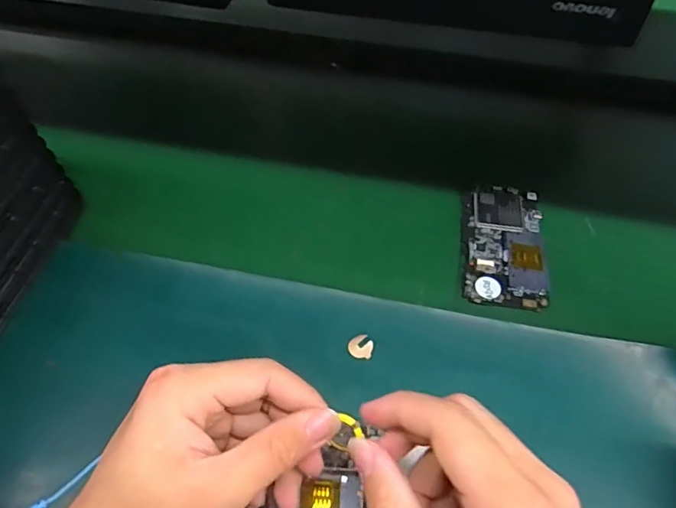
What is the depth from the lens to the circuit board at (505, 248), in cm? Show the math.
Edge pixels: (507, 187), (507, 307)
Actual size across the view ≈ 10.2 cm
Apparent size = 307 - 187 = 120 px
Focal length ≈ 510 px
Distance from the camera = focal length · actual size / apparent size = 510 · 10.2 / 120 = 43.4 cm
